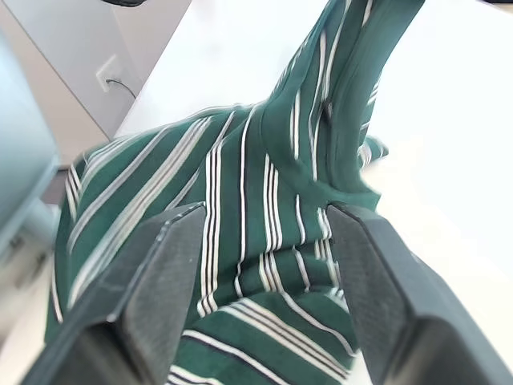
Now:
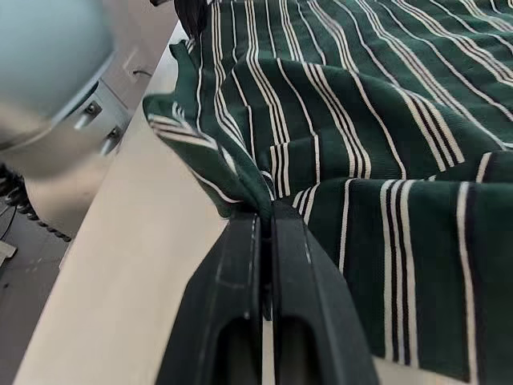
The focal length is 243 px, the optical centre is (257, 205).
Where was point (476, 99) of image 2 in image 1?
hidden
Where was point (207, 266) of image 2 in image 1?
on the gripper
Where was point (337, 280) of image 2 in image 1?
on the gripper
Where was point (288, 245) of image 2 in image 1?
on the gripper
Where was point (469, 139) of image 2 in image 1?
hidden
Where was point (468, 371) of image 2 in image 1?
out of view
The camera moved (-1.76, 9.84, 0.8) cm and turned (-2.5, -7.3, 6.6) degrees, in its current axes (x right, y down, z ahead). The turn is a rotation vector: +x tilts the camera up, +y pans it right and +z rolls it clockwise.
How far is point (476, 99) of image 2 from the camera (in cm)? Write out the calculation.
Match in image 1: hidden, so can't triangulate
Depth ≈ 14.6 cm
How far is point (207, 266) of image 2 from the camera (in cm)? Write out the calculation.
Match in image 1: it moves with the camera, so can't triangulate
Depth ≈ 6.4 cm
